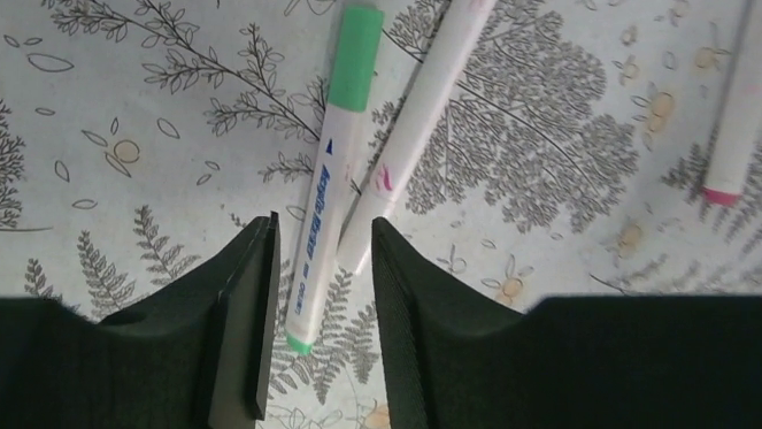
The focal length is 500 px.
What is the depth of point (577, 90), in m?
0.184
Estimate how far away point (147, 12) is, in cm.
13.7
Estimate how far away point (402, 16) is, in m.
0.157
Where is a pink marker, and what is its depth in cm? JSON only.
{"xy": [731, 148], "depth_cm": 20.5}
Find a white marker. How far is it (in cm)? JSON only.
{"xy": [353, 73], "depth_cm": 15.0}
